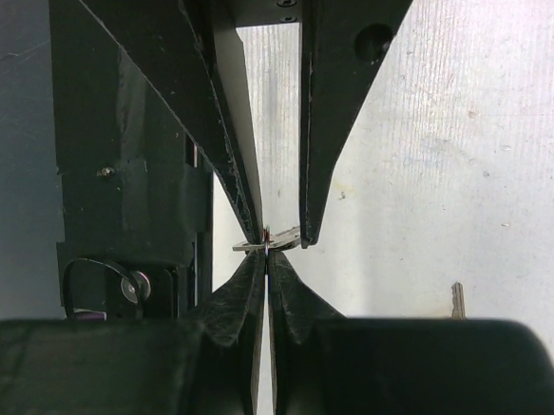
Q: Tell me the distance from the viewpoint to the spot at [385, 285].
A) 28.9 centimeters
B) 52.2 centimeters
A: A) 28.9 centimeters
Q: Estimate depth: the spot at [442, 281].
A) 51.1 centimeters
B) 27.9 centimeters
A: B) 27.9 centimeters
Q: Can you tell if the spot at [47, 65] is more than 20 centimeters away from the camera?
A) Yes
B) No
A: A) Yes
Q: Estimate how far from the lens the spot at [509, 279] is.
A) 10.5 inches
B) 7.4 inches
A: A) 10.5 inches
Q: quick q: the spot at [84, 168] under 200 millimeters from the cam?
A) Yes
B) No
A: B) No
